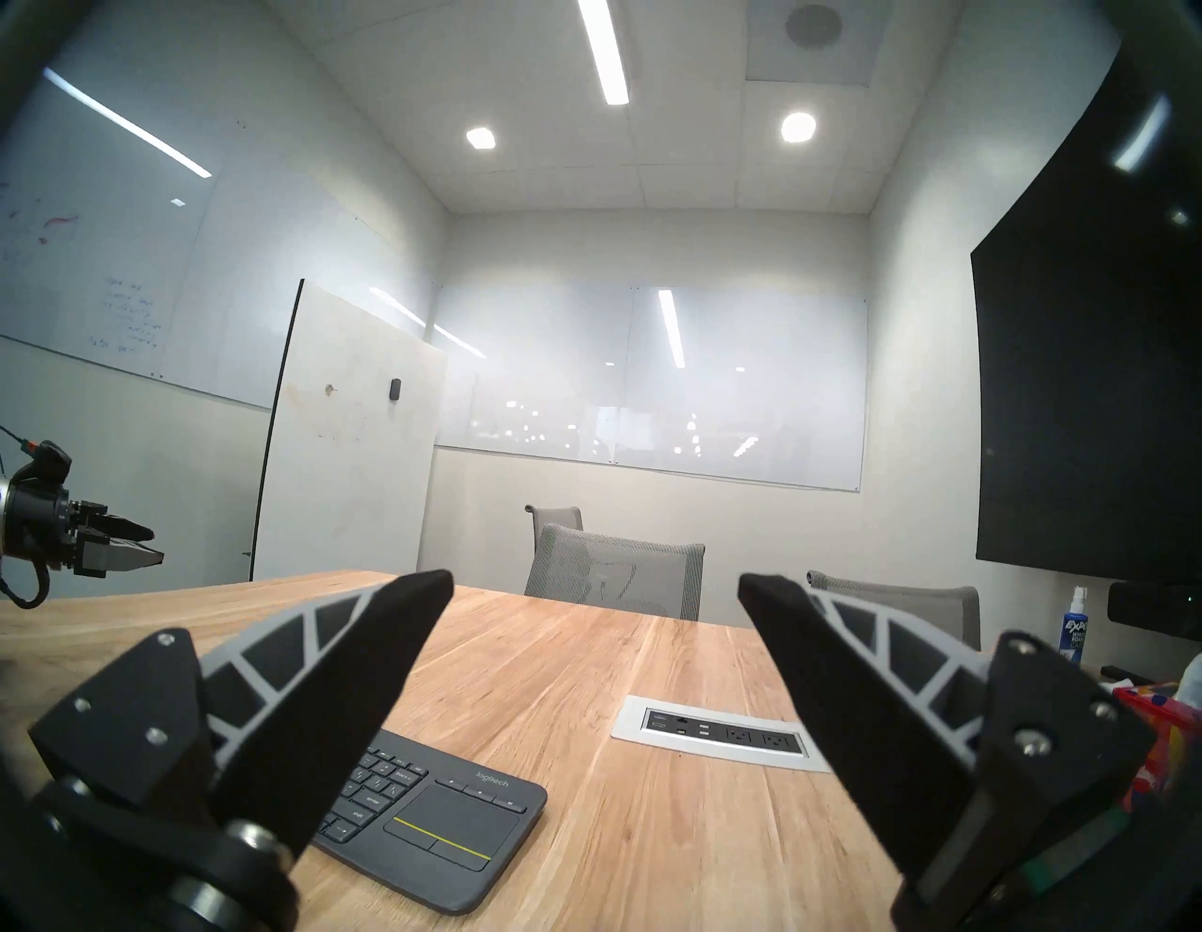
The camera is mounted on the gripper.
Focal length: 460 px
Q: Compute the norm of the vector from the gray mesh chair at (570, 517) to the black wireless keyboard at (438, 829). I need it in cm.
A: 194.8
